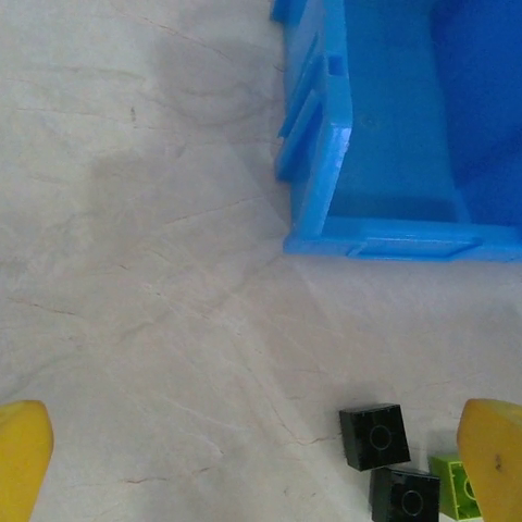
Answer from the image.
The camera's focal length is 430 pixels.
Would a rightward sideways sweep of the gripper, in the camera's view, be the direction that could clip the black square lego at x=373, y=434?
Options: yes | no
yes

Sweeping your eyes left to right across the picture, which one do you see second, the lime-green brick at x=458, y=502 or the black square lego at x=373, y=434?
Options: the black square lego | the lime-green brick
the lime-green brick

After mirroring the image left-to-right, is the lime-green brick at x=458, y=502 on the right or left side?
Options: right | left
left

